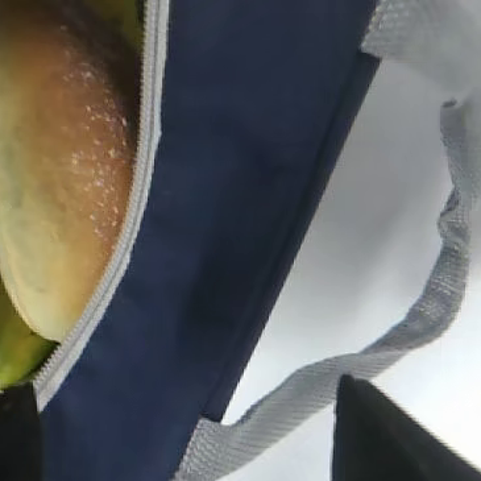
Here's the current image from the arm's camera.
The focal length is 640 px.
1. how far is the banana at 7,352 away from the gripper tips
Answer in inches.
Roughly 5.2 in
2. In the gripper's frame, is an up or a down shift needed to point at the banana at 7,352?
Down
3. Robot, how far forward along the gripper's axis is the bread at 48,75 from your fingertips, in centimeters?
Roughly 9.9 cm
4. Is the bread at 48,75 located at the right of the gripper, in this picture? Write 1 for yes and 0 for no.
0
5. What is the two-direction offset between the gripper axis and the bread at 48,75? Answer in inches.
Left by 1.5 in, then up by 2.1 in
